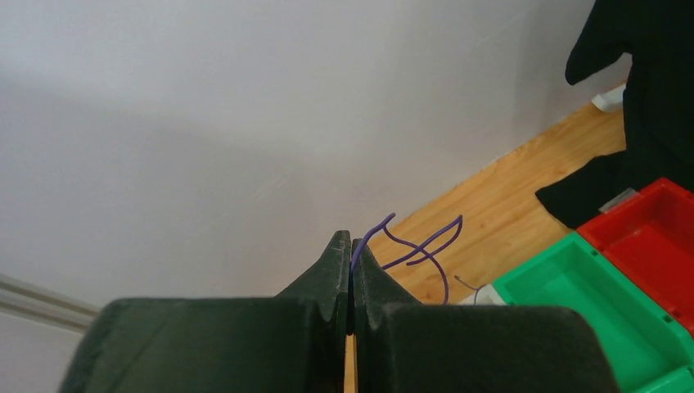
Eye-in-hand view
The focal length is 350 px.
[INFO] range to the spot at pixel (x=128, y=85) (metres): 0.361
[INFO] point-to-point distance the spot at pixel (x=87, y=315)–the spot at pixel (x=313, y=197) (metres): 0.386
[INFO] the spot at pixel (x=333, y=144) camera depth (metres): 0.496
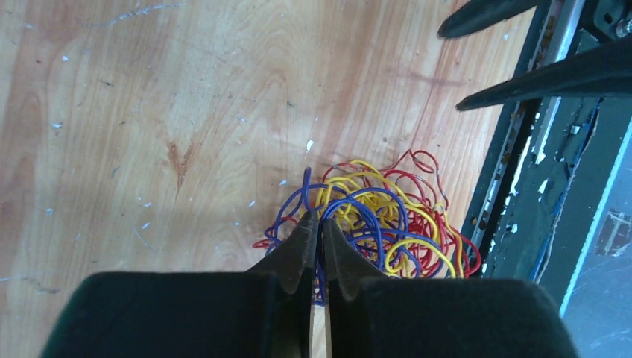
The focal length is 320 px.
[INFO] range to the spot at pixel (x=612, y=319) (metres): 0.351
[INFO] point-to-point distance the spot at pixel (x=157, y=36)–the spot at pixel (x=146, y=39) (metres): 0.005
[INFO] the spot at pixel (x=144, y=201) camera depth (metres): 0.161
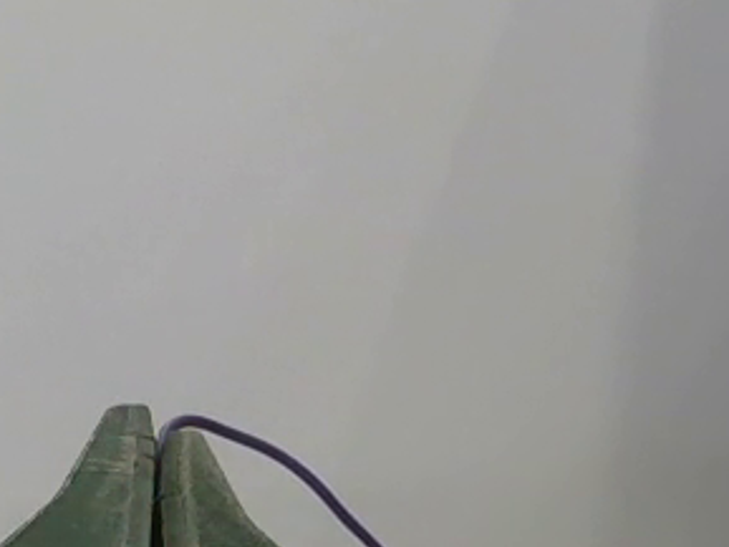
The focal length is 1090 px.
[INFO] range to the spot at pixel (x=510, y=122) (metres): 0.758
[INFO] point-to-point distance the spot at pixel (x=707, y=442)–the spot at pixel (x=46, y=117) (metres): 0.498
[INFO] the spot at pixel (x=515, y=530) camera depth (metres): 0.750
